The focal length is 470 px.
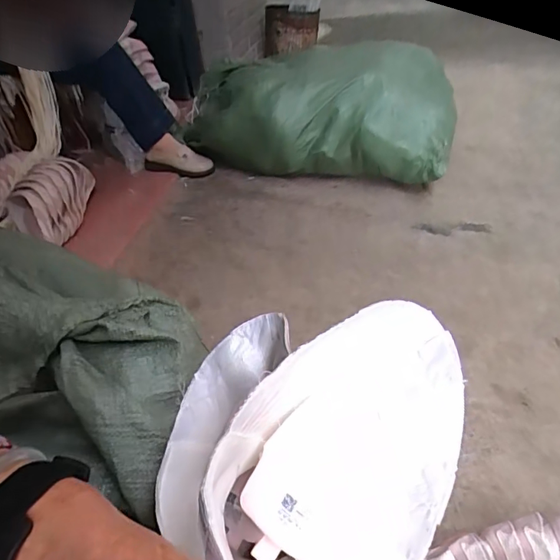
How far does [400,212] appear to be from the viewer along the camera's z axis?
142.2 cm

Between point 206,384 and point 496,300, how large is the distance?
827mm

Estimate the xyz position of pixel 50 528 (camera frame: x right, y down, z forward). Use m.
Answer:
(-0.097, 0.105, 0.199)

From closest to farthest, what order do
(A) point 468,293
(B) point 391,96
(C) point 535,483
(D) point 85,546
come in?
(D) point 85,546 < (C) point 535,483 < (A) point 468,293 < (B) point 391,96

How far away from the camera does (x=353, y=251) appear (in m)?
1.138

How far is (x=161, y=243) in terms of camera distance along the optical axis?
1.339m

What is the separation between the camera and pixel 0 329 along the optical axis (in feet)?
1.991

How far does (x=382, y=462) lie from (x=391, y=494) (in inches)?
0.91

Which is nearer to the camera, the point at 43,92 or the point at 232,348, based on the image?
the point at 232,348

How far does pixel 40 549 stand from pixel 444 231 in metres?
1.196

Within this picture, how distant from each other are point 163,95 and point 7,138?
55.6 cm

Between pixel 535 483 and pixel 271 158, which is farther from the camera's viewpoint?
pixel 271 158

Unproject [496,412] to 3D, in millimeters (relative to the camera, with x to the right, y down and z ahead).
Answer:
(388, 238, 841)

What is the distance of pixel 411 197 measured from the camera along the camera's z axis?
1.436 meters

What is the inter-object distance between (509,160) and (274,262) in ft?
3.170

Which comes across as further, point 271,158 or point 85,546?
point 271,158

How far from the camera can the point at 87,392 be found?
0.560 metres

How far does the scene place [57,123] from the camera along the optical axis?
1.513m

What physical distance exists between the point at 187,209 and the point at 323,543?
3.884 ft

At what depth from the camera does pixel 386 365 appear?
36.2cm

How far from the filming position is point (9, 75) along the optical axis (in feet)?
4.826

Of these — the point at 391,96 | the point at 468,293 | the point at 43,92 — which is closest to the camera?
the point at 468,293

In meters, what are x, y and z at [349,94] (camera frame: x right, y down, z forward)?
(0.196, -0.527, 1.326)
